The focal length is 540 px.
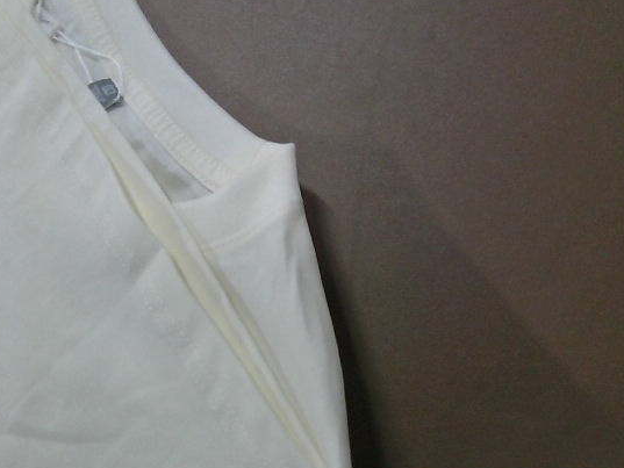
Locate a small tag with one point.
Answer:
(107, 91)

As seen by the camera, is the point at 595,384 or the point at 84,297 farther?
the point at 84,297

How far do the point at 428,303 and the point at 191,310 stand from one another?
0.302 ft

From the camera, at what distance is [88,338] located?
0.224 m

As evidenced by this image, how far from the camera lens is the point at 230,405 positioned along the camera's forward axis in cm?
20.2

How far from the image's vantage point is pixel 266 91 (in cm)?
22.4

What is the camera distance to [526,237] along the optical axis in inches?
7.74

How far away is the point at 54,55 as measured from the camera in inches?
9.62

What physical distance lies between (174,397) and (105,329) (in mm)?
43

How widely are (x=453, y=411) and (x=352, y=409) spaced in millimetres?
36

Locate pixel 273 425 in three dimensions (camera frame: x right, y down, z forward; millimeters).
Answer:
(-14, 69, 193)

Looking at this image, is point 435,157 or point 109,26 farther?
point 109,26

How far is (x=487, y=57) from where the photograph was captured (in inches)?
8.19

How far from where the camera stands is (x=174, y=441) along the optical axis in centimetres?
20.9

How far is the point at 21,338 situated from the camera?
0.232m

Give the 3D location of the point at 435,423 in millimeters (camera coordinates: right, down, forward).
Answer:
(44, 68, 194)

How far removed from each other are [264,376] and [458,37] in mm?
149

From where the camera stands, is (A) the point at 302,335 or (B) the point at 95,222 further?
(B) the point at 95,222
